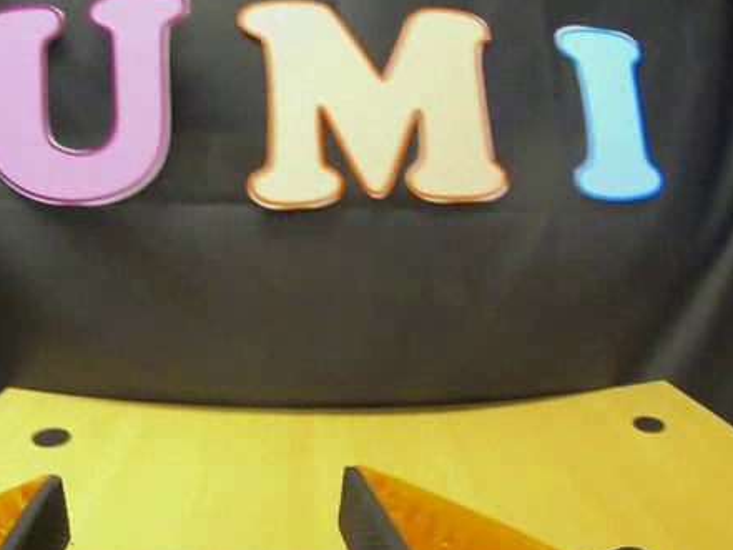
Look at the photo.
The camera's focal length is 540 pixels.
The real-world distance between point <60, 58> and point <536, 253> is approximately 0.698 metres.
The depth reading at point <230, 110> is 0.598 metres.
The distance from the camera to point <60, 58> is 0.531 metres.
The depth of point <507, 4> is 0.633 metres.
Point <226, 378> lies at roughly 0.702 metres from the camera.
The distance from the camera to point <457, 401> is 0.776 metres.
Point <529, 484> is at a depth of 0.550 metres.
